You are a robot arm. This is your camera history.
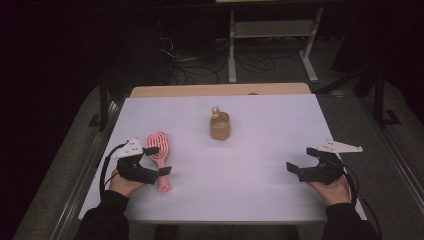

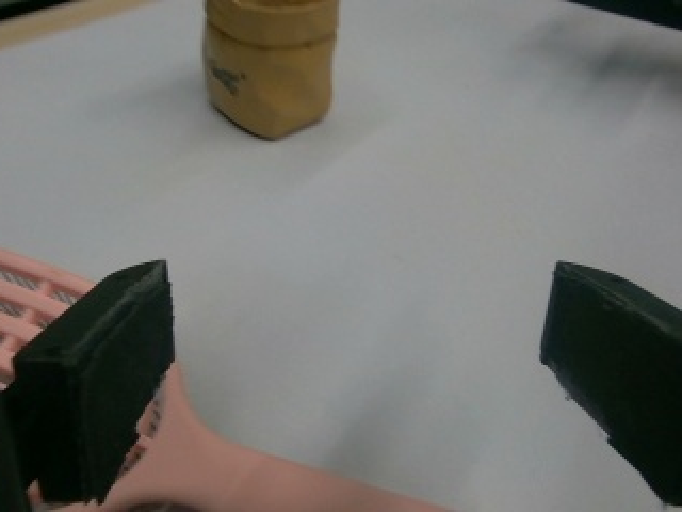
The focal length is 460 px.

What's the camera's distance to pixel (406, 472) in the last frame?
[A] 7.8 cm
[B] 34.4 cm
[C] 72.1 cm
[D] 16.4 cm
[D] 16.4 cm
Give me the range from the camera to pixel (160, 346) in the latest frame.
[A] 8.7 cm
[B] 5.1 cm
[A] 8.7 cm
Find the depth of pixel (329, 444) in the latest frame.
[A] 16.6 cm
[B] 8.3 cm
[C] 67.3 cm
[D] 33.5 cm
[A] 16.6 cm
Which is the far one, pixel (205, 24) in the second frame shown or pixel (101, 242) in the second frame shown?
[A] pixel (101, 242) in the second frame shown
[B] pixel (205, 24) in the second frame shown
[B] pixel (205, 24) in the second frame shown
